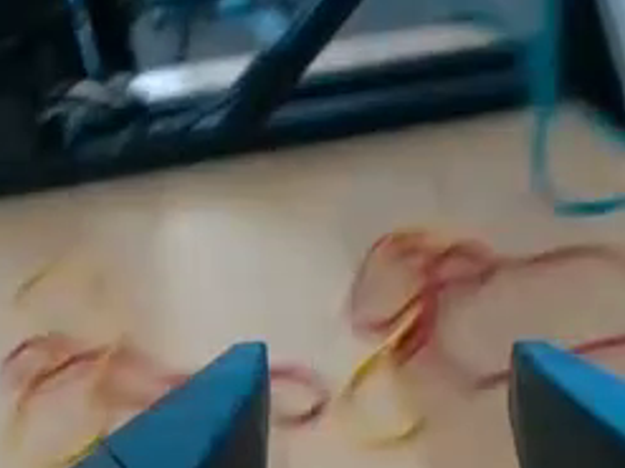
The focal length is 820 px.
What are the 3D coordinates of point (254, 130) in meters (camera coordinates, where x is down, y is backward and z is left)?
(-0.065, -0.518, 0.037)

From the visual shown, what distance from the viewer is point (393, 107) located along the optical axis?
0.53 metres

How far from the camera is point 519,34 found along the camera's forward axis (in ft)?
1.94

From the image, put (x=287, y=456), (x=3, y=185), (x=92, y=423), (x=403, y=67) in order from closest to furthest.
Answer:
(x=287, y=456) < (x=92, y=423) < (x=3, y=185) < (x=403, y=67)

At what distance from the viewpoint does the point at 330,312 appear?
0.38m

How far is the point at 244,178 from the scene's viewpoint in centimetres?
49.6

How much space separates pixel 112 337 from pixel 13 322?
0.06 metres

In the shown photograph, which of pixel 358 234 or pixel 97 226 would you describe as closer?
pixel 358 234

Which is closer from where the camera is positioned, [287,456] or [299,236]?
[287,456]

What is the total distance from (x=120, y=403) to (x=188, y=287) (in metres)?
0.08

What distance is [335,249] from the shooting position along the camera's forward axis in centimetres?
42.1

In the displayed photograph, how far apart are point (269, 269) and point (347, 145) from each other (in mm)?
137

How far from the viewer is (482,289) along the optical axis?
0.38 m

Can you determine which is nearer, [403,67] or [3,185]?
[3,185]

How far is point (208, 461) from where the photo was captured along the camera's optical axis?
71 millimetres

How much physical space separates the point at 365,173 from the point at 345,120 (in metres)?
0.06

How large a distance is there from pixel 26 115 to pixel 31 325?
163mm

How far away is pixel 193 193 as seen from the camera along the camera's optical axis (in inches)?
19.20

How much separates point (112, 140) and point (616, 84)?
323mm

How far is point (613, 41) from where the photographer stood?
0.49 m

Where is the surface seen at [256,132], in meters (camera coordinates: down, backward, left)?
(-0.063, -0.518, 0.035)

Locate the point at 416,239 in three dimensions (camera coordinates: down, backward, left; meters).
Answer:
(0.003, -0.419, -0.053)

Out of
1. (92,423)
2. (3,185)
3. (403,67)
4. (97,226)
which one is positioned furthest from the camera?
(403,67)
